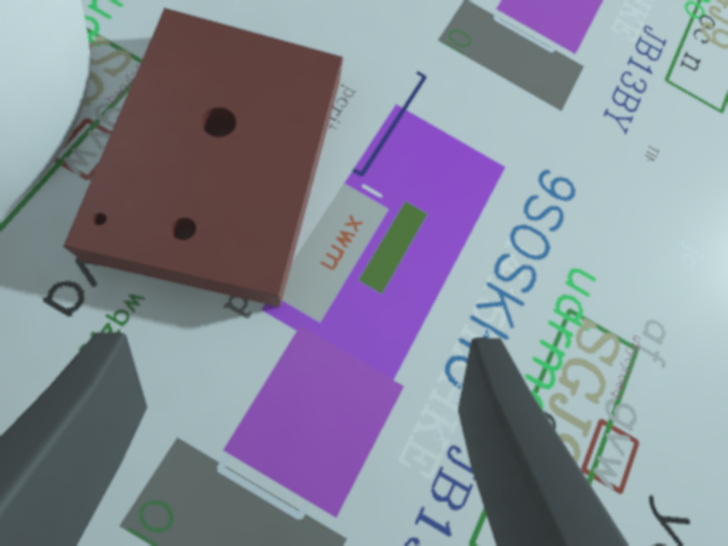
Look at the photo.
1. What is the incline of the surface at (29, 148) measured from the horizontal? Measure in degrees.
80 degrees.
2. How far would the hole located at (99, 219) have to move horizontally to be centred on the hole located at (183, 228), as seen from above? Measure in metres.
0.029 m.
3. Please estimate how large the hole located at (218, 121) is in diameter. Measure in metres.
0.014 m.
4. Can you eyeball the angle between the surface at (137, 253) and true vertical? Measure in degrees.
89 degrees.
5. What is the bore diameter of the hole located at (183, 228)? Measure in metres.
0.009 m.
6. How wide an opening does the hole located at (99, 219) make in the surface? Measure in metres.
0.005 m.
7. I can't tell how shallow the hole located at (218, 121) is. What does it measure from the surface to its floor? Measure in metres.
0.013 m.
